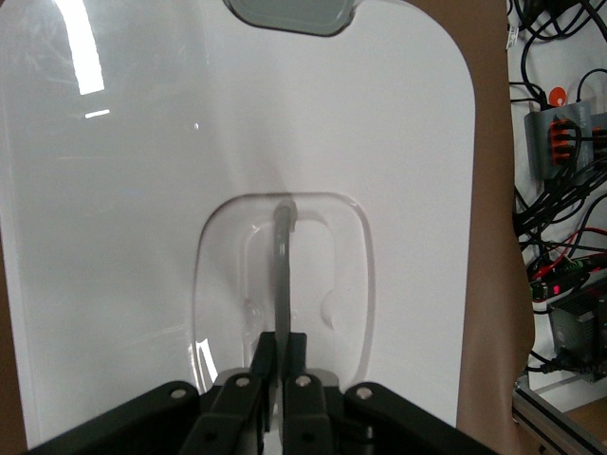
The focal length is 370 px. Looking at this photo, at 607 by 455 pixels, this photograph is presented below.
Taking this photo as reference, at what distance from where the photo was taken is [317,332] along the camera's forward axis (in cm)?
20.6

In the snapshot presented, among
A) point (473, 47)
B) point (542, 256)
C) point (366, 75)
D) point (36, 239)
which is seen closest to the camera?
point (36, 239)

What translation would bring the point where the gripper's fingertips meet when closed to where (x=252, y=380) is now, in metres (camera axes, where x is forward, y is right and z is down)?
(-0.045, -0.007, -0.014)

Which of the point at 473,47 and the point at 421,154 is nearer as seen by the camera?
the point at 421,154

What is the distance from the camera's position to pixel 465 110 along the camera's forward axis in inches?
8.38

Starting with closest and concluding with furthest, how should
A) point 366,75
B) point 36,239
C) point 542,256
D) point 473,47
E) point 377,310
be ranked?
point 36,239 < point 366,75 < point 377,310 < point 473,47 < point 542,256

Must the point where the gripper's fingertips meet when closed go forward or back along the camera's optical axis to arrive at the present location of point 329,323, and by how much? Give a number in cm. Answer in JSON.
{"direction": "forward", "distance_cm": 4.4}

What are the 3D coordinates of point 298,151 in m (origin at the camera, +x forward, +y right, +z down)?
(0.191, -0.004, -0.042)

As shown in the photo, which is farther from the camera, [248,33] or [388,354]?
[388,354]

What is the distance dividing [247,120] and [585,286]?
0.625m

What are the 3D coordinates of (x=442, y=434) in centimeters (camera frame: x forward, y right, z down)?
(9.2, 3.4, 5.1)

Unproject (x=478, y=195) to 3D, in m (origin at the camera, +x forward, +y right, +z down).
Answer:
(0.502, 0.236, -0.049)

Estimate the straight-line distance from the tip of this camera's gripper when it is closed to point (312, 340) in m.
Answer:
0.044

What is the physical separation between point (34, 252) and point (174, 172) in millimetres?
70

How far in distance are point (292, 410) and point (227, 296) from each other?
0.327 ft

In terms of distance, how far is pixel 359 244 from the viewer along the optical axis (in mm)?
208

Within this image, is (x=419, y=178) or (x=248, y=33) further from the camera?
(x=419, y=178)

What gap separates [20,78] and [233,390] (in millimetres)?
156

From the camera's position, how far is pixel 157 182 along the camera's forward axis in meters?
0.173

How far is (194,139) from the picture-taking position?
0.576 feet

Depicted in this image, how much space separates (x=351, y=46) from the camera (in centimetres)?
18.9

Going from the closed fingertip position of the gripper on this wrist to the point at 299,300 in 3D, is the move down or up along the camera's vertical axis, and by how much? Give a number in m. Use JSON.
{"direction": "up", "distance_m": 0.025}

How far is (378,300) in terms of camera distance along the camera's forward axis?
0.216 meters

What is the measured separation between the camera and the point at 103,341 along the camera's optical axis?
6.80 inches

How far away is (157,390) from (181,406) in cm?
1.2

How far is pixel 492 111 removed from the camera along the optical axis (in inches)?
18.98

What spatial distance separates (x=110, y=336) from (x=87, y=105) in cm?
10.6
